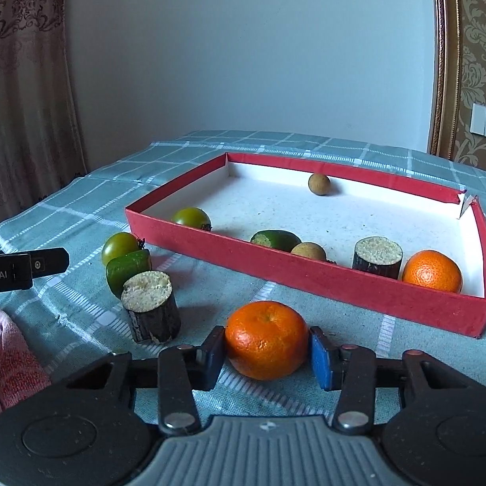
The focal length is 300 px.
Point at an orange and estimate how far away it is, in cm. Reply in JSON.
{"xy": [266, 335], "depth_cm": 12.3}
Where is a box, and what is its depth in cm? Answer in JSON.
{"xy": [249, 194], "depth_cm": 34.1}
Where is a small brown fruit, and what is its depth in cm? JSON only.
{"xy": [319, 183], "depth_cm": 32.0}
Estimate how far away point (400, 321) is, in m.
0.181
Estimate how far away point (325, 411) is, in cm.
13.4
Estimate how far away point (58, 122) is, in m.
0.818
